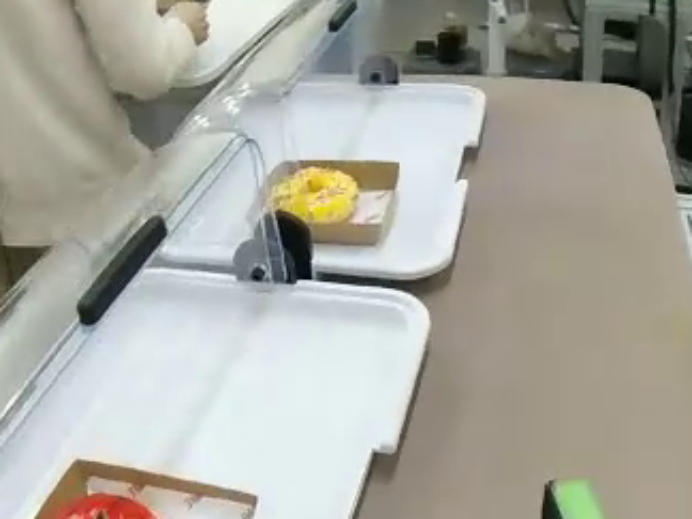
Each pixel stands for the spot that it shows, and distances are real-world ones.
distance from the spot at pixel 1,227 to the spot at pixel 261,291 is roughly 483 millimeters
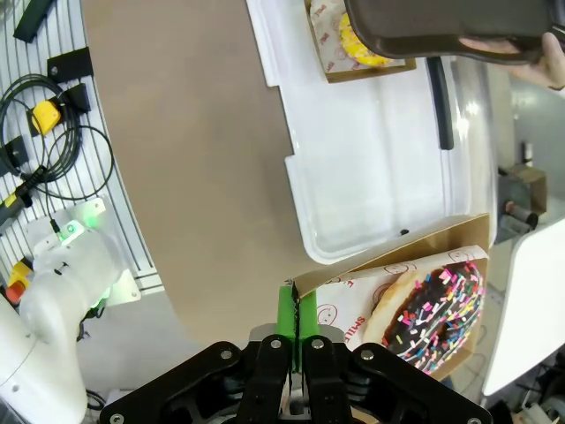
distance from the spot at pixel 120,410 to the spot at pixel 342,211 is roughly 445 millimeters
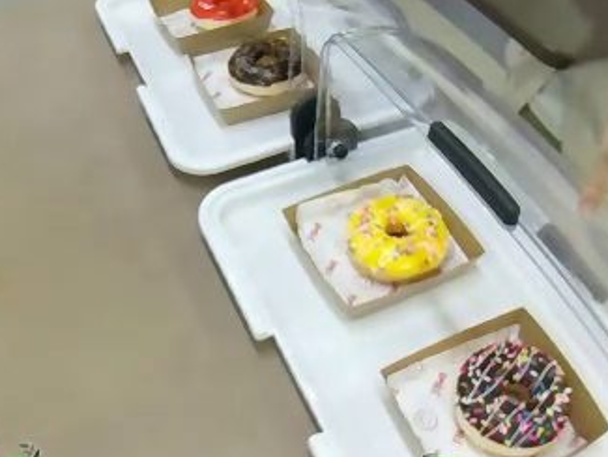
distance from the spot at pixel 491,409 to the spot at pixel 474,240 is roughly 176 millimeters
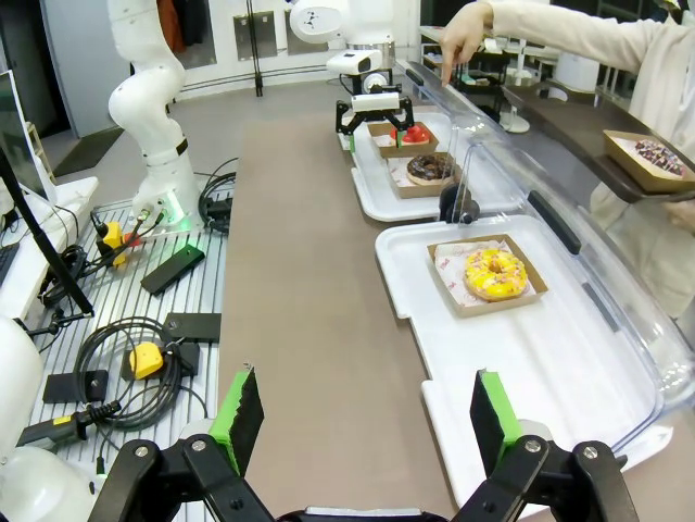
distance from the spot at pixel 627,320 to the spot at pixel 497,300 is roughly 250 millimeters
